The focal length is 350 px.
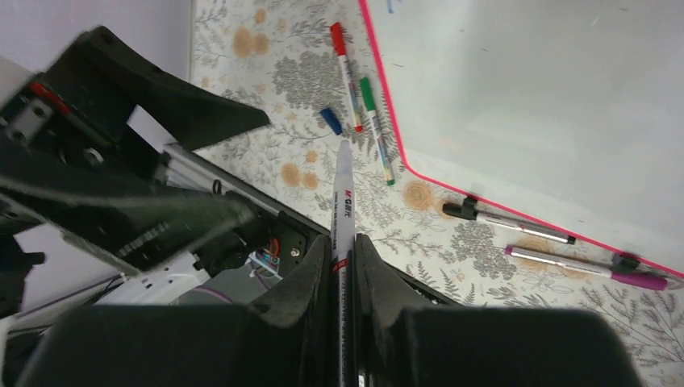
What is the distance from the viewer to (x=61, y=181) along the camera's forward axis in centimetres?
16.2

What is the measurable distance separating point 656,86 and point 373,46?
0.569ft

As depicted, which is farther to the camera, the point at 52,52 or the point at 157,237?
the point at 52,52

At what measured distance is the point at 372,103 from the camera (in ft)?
1.464

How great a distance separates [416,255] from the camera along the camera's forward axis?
47.4 cm

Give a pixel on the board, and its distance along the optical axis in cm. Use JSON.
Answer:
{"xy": [548, 97], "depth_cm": 21.6}

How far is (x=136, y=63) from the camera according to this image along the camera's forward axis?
229 millimetres

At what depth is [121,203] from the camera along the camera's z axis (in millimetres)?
172

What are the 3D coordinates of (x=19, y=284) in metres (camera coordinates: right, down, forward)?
(-0.243, 0.065, 0.258)

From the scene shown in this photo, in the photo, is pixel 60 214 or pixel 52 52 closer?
pixel 60 214

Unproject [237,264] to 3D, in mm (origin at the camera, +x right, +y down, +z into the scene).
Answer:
(-170, 105, 548)

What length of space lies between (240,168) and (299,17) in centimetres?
27.5

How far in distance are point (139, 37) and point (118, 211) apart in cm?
58.2

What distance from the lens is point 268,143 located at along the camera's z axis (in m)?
0.571

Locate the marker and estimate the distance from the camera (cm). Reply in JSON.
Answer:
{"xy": [342, 201], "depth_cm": 15.4}

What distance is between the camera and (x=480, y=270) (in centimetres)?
43.0

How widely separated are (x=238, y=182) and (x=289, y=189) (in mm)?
124

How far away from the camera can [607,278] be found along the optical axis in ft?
1.170
